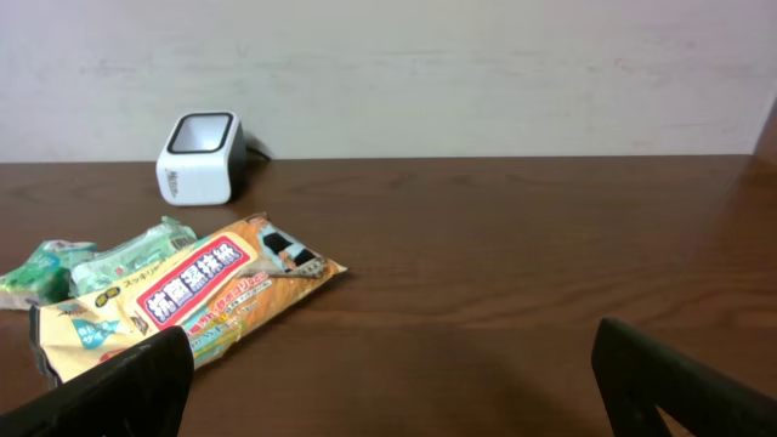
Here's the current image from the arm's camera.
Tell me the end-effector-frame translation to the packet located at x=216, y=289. left 12.9 centimetres, then down 10.3 centimetres, then forward 17.6 centimetres
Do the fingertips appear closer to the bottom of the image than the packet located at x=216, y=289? yes
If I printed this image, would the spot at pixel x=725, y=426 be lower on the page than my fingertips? yes
